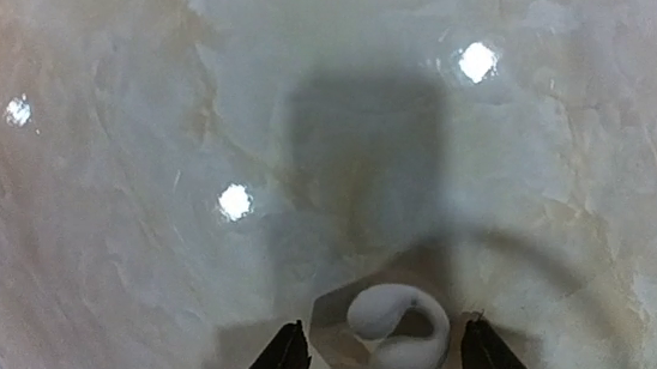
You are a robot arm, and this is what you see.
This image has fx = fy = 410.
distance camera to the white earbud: 9 cm
